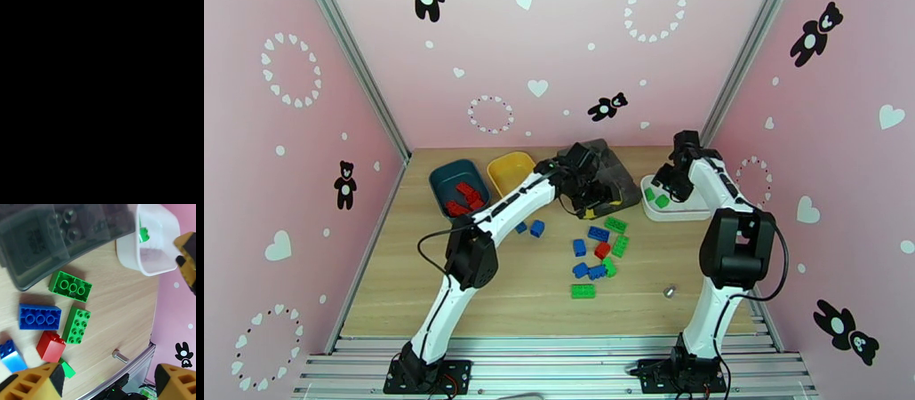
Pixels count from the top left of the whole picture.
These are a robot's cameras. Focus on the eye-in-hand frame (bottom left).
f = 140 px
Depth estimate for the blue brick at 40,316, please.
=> Roughly 180 millimeters.
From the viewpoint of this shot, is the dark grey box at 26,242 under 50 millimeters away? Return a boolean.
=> false
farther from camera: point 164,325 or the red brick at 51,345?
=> Point 164,325.
